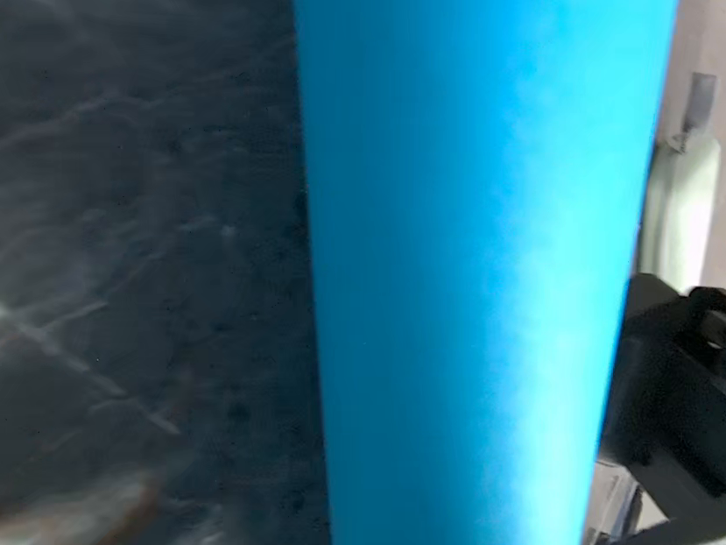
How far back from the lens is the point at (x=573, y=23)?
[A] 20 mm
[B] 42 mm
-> B
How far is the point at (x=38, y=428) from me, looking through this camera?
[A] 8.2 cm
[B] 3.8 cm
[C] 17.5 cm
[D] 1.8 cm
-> A
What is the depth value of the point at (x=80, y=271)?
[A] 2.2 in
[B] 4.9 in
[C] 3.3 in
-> C
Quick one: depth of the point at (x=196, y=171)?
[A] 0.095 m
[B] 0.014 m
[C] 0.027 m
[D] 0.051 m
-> A
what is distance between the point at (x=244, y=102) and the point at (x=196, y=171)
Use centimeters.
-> 1.4 cm
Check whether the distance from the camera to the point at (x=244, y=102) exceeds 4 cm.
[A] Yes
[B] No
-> A
